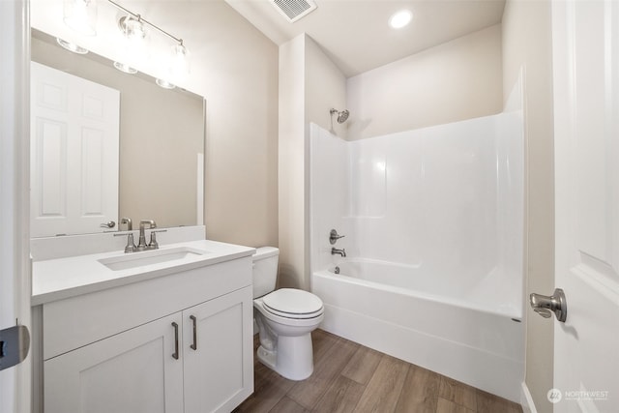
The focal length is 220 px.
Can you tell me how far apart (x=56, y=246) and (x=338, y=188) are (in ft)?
6.70

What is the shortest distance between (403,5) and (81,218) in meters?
2.48

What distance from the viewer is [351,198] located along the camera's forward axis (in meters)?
2.59

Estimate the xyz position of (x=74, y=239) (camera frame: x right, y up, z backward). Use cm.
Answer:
(-111, -16, -104)

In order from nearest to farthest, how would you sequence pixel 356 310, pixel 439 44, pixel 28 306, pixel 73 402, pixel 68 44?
pixel 28 306, pixel 73 402, pixel 68 44, pixel 356 310, pixel 439 44

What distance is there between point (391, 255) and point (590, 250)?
202 centimetres

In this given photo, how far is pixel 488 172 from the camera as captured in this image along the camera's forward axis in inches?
74.0

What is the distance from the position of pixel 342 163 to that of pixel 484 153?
1.27 m

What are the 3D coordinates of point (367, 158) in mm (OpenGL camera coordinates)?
(649, 546, -2492)

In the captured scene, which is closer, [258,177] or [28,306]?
[28,306]

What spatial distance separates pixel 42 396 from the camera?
0.63 m

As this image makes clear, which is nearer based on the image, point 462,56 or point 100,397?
point 100,397

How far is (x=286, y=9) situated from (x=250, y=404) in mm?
2667

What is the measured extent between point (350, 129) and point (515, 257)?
1.94 m

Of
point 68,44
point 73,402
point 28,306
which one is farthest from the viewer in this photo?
point 68,44

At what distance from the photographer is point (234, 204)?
175 centimetres

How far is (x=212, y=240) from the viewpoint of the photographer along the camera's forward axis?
5.22ft

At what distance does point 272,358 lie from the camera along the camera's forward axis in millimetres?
1551

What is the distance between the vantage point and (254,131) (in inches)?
74.5

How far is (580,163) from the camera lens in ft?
1.40

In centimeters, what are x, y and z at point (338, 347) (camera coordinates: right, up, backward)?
(23, -109, -171)

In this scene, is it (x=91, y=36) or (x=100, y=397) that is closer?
(x=100, y=397)

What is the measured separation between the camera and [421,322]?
4.96 feet
